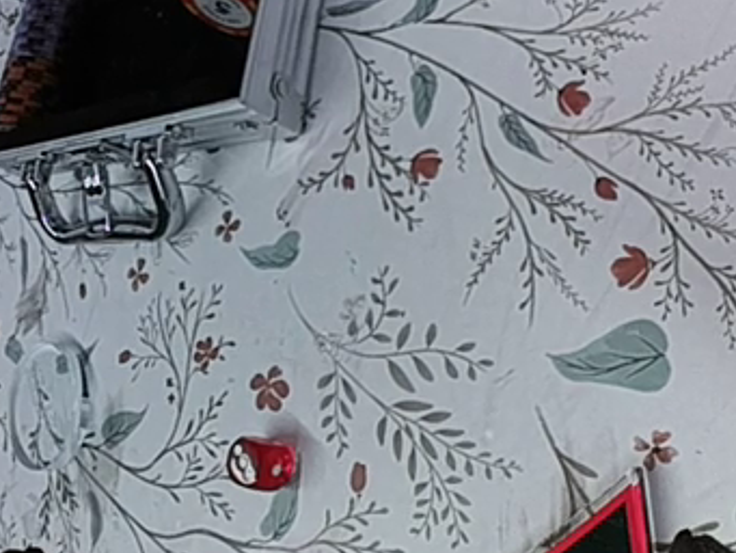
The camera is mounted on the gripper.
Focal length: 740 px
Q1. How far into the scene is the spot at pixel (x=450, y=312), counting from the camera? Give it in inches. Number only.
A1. 8.8

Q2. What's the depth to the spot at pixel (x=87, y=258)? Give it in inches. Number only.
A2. 13.2

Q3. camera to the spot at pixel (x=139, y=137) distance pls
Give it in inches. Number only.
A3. 11.1

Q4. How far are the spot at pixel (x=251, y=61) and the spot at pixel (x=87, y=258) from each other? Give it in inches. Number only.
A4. 5.7

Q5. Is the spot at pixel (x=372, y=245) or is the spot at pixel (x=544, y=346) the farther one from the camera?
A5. spot at pixel (x=372, y=245)

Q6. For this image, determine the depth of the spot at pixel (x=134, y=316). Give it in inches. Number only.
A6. 12.0

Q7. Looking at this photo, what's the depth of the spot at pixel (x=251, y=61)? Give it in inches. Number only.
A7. 9.8

